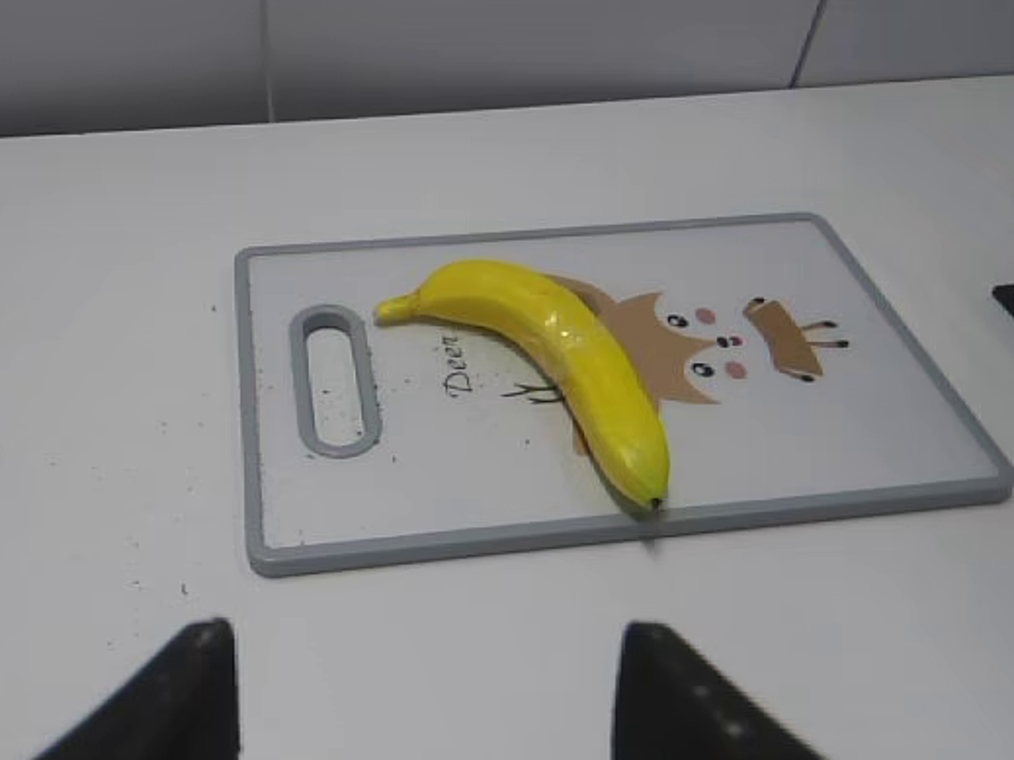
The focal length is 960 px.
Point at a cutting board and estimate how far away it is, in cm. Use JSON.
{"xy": [415, 442], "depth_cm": 45.1}
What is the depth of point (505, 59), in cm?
68.2
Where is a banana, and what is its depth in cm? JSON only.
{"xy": [507, 299], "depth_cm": 48.1}
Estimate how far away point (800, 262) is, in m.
0.556
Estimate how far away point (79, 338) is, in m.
0.498
